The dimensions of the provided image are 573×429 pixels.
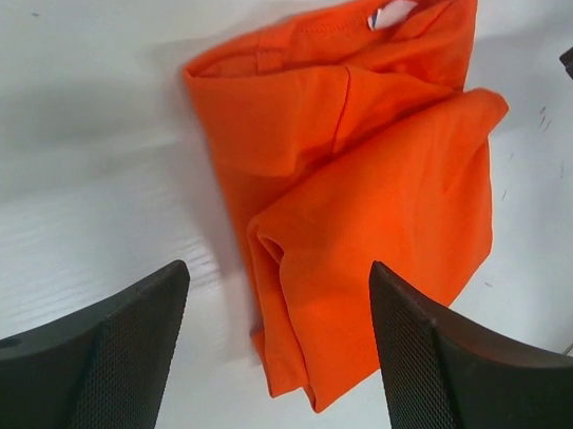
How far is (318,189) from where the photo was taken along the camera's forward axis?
0.201m

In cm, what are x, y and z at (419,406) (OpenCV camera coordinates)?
(2.8, 4.1, 8.7)

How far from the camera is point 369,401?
347mm

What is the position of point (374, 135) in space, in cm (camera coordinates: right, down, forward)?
(4.9, -4.4, 23.0)

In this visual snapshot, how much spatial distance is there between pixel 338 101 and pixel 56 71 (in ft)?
0.395

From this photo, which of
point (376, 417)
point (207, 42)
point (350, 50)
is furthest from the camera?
point (376, 417)

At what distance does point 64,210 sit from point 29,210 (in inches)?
0.51

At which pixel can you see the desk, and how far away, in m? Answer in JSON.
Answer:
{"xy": [71, 81], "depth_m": 0.163}

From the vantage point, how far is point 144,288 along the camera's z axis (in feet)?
0.373

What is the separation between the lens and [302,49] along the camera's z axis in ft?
0.700

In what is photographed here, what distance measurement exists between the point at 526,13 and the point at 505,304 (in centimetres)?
29.7

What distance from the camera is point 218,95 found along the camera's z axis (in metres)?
0.178

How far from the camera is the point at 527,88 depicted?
1.192 ft

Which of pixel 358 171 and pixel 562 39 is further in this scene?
pixel 562 39

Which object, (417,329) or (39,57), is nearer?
(417,329)

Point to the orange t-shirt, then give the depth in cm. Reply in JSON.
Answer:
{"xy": [378, 164], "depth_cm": 21.1}

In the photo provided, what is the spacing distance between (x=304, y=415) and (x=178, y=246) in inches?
6.89

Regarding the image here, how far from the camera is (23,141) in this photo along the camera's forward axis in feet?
0.524

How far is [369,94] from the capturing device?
215mm
